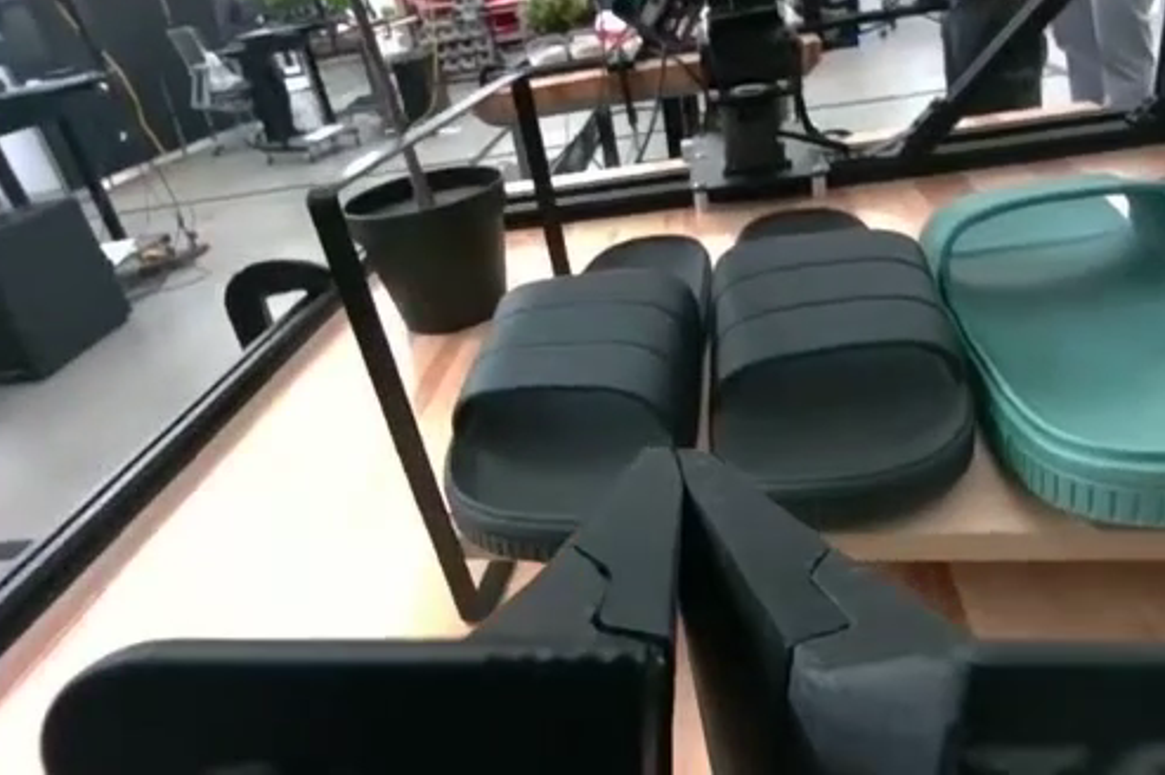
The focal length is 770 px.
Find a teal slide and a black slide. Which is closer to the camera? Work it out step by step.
Teal slide: at (1156, 431), depth ~ 24.0 cm
Black slide: at (582, 383), depth ~ 28.0 cm
Comparison: 24.0 < 28.0
Closer to the camera: teal slide
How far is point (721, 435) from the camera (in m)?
0.269
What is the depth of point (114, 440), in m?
2.492
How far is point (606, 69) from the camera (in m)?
1.805
